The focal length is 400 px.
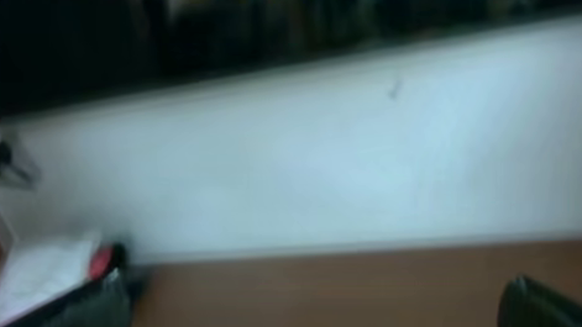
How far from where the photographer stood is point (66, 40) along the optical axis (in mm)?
911

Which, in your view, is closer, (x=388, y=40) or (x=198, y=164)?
(x=388, y=40)

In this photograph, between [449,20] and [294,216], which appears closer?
[449,20]

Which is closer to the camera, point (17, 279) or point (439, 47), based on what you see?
point (439, 47)

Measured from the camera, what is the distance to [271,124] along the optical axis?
80.7 centimetres

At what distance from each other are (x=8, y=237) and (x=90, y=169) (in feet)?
1.200

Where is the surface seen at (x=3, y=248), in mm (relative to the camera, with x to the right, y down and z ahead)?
(-763, 225, 1113)

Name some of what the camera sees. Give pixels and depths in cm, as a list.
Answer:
- white T-shirt (40, 277): 79.4 cm

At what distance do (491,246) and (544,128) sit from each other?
24.0cm

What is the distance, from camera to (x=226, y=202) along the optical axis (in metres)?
0.903

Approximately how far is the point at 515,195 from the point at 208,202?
63.9 centimetres

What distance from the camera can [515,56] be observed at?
653 mm

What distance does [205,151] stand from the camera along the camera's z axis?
2.837ft

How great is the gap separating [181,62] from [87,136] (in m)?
0.273

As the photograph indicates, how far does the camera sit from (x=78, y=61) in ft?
3.035

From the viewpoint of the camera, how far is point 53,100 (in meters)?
0.970

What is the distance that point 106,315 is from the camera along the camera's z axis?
8.8 centimetres

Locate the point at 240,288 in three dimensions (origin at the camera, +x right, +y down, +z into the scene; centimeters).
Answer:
(-9.9, 24.7, 81.6)
